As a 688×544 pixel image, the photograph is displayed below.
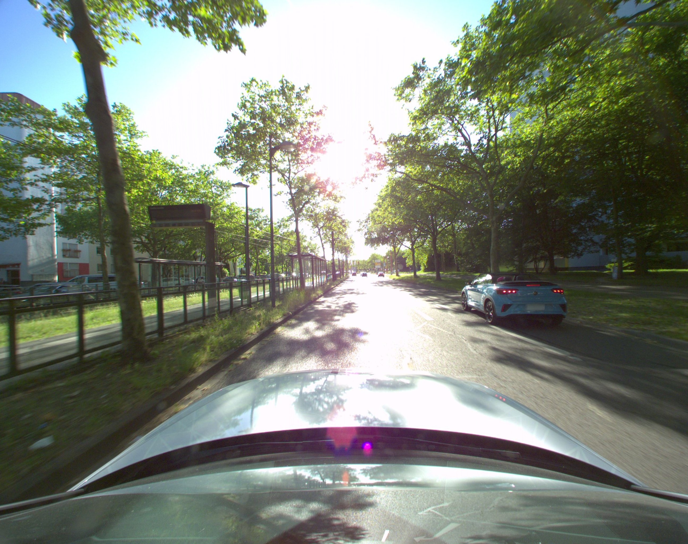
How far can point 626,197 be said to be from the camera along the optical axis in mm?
16122

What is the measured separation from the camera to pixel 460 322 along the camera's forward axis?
771 centimetres

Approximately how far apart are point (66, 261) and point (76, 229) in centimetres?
1905

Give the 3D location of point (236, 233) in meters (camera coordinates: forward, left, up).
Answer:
(38.39, 16.69, 5.47)

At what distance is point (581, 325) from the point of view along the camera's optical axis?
678 centimetres

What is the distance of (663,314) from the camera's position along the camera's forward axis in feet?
22.7

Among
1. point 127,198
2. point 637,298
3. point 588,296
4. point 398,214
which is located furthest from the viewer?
point 398,214

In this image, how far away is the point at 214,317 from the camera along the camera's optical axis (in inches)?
266

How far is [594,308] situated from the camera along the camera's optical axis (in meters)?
8.75

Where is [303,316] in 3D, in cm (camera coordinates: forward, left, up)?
(881, 154, -155)

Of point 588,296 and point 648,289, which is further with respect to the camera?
point 648,289

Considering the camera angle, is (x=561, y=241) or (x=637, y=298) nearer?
(x=637, y=298)

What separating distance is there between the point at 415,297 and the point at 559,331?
8.70 metres

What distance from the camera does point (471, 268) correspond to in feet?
133

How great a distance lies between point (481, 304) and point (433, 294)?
8215 mm

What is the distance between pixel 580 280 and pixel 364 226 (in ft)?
144

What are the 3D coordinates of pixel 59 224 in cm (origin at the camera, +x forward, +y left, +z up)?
(2858, 3213, 507)

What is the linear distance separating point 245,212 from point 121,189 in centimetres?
596

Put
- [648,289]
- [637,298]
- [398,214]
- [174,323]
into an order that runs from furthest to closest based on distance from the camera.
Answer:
[398,214], [648,289], [637,298], [174,323]

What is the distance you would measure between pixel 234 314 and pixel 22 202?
52.2ft

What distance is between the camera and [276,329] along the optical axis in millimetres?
6730

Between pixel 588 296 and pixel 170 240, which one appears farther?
pixel 170 240

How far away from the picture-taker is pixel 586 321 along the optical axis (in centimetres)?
722
